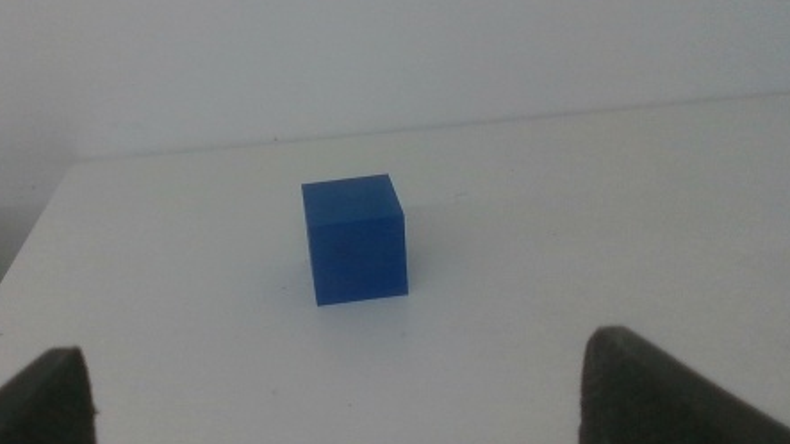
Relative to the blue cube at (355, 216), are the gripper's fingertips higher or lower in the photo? lower
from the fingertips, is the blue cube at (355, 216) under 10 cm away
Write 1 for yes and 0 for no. 0
